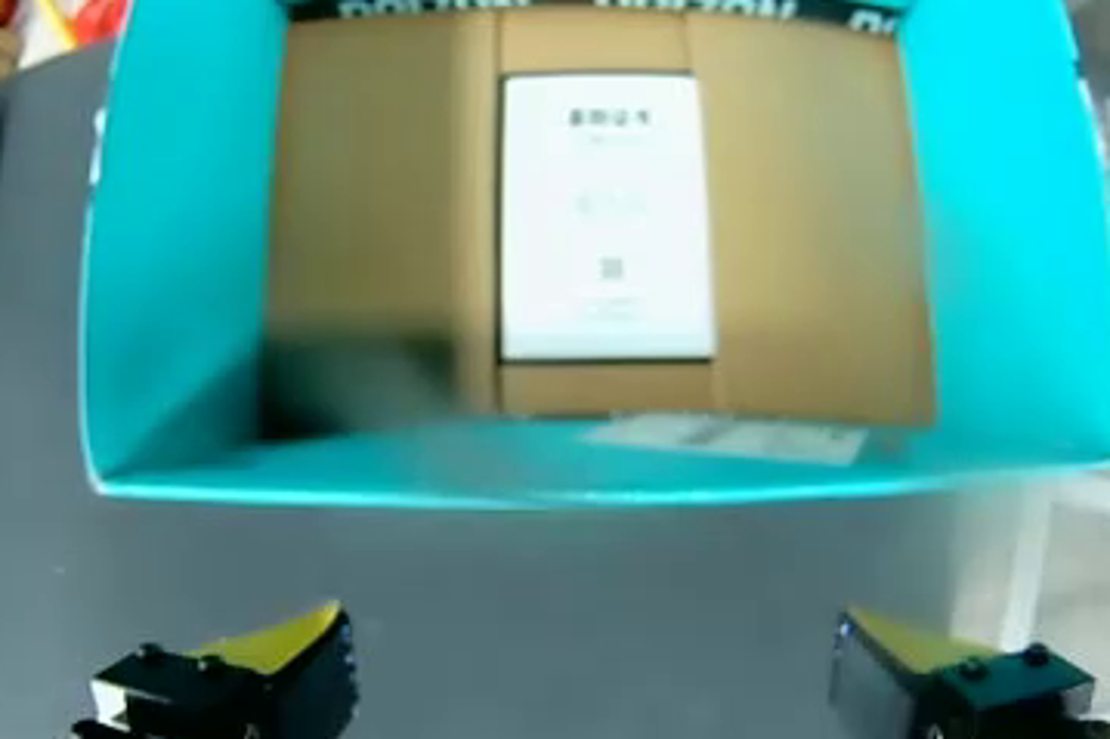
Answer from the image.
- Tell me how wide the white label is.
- 0.111m
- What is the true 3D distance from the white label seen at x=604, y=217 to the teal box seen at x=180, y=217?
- 0.217m
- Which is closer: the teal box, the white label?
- the teal box
